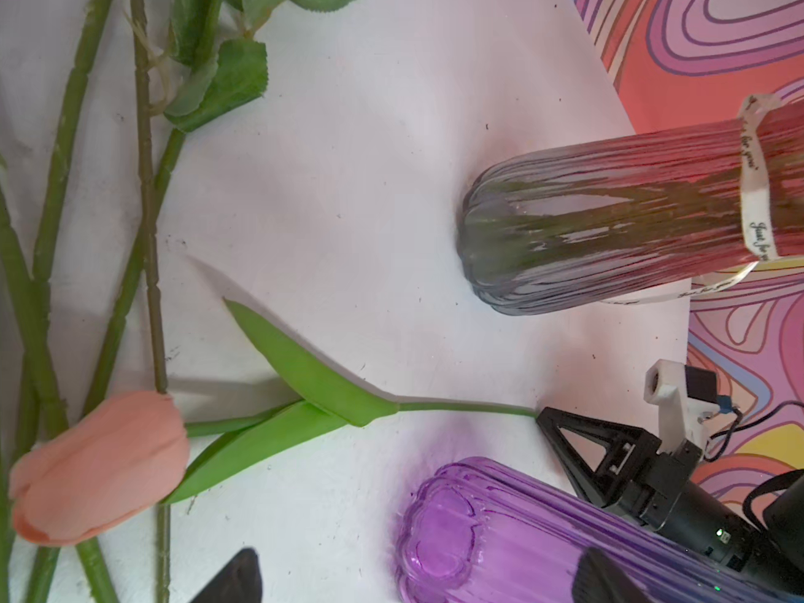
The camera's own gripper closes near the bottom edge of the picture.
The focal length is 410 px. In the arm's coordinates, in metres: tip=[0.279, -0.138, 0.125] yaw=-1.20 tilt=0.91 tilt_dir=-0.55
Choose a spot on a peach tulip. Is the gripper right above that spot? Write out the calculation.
Peach tulip: at (109, 467)
Spot straight below the gripper: (222, 477)
Gap right in the image ≈ -0.044 m
Gap up in the image ≈ 0.018 m
Image right, in the arm's axes = (cos(yaw), sin(yaw)) = (cos(-1.20), sin(-1.20)) = (0.362, -0.932)
Image up, in the arm's axes = (-sin(yaw), cos(yaw)) = (0.932, 0.362)
Move = gap right · image right + gap up · image up = -0.044 · (0.362, -0.932) + 0.018 · (0.932, 0.362) = (0.001, 0.048) m
Goal = tip + move = (0.279, -0.138) + (0.001, 0.048) = (0.280, -0.090) m
Length of the move = √(0.001² + 0.048²) = 0.048 m
Lined up (within 0.02 m)? 0.048 ≥ 0.02, so no
